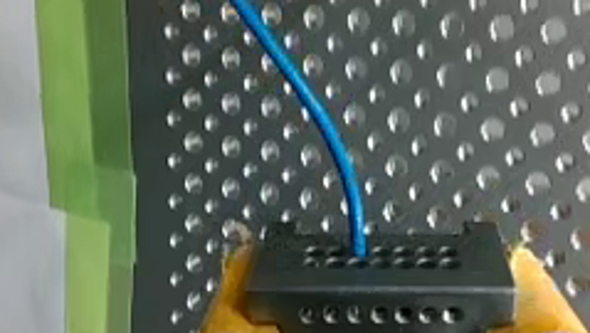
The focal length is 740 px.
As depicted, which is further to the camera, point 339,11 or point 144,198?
point 144,198

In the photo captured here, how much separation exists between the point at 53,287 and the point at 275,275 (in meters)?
0.325

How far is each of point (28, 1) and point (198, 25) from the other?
3.71 inches

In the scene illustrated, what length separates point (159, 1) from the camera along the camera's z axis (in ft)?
1.141

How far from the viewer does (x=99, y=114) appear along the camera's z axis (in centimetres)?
37.5

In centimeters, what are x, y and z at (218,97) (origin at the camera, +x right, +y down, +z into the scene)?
(-3.5, -3.2, 34.6)

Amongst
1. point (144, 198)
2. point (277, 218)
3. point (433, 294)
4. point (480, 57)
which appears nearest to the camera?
point (433, 294)

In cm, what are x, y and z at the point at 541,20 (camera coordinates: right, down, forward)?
(9.5, -5.6, 28.0)

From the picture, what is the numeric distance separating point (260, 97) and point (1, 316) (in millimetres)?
214

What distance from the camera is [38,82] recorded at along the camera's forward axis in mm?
386

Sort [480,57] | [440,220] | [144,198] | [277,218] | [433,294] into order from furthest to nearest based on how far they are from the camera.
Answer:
1. [144,198]
2. [277,218]
3. [440,220]
4. [480,57]
5. [433,294]

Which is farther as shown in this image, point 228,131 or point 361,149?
point 228,131

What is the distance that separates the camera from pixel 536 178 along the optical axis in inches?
11.61

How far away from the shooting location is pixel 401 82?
30.9 cm

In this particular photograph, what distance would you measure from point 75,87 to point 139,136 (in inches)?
1.62

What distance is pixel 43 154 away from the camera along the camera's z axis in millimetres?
395

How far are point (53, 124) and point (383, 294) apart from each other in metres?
0.308

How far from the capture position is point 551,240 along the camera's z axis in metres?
0.296

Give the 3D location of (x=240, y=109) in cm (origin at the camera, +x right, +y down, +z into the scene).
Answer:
(-2.4, -2.6, 34.2)

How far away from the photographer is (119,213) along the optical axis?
15.07 inches

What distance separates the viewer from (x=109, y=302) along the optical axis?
1.303ft

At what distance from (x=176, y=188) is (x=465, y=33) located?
0.158 metres

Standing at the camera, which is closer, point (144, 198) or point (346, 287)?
point (346, 287)
